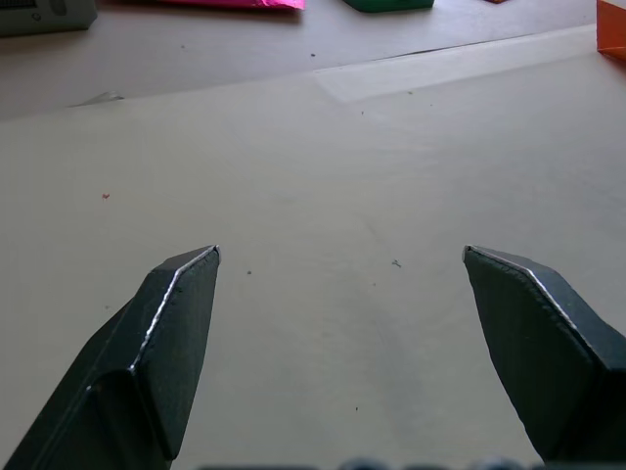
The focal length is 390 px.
Depth ordering question: the spot at pixel (x=342, y=109) in front of the spot at pixel (x=395, y=325) relative to the camera? Answer: no
Checking: how far is the spot at pixel (x=515, y=318) from my camera right now? Answer: 7.7 cm
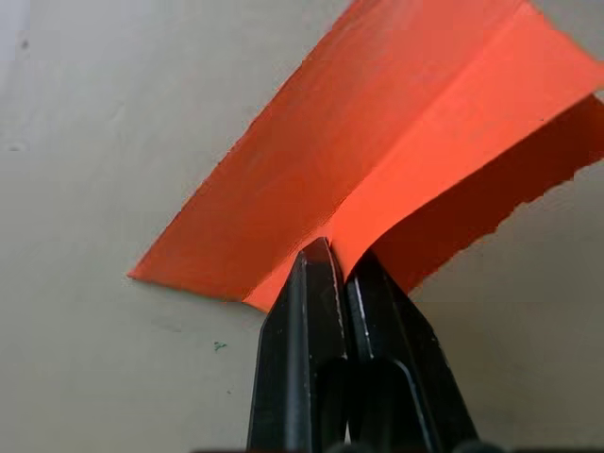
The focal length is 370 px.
Depth ordering question: the spot at pixel (x=269, y=43) in front of the spot at pixel (x=340, y=251) relative to the camera? Answer: no
Checking: how far is the spot at pixel (x=95, y=277) from my camera right now? Answer: 14.0 cm
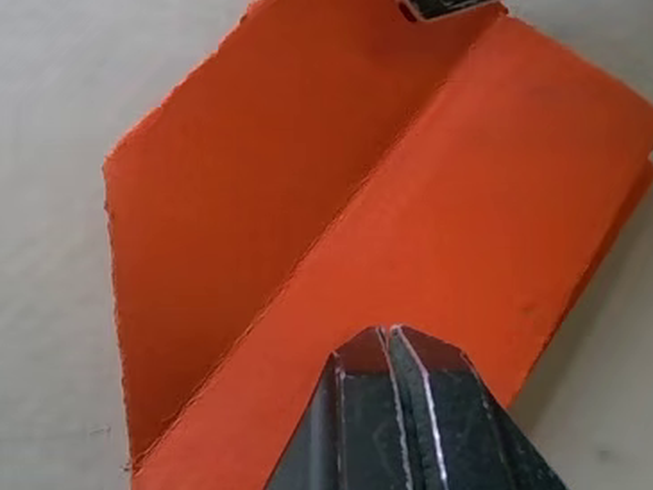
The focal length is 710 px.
Depth ordering question: the spot at pixel (x=188, y=22) in front of the spot at pixel (x=337, y=183) relative to the camera? Answer: no
Checking: how far is the spot at pixel (x=192, y=83) from my camera right now? Answer: 12.4 cm
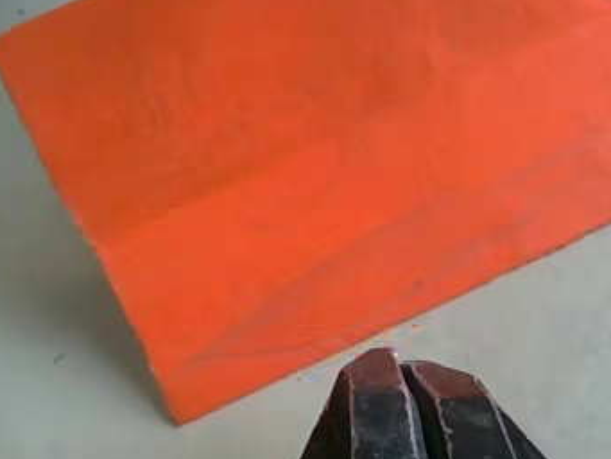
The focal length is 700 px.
Checking: how far is the spot at pixel (x=479, y=20) from my camera right now? Answer: 14.5 cm
